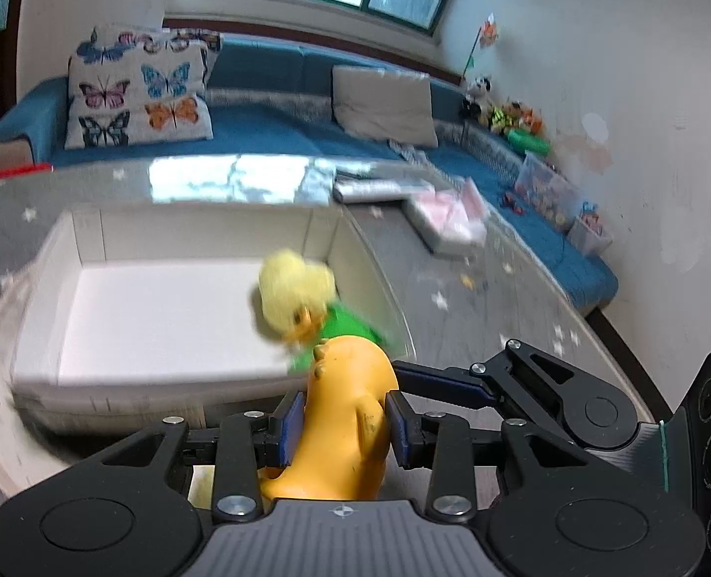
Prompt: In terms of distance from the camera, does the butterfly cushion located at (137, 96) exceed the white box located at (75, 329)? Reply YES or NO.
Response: YES

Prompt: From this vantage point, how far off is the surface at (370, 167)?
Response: I'd say 65.6 centimetres.

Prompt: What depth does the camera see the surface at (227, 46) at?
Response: 137.9 centimetres, roughly.

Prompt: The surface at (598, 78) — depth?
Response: The surface at (598, 78) sits about 151.7 centimetres away.

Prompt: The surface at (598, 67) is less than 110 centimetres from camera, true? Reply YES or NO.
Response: NO

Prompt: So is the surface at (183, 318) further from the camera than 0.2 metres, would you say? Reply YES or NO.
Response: YES

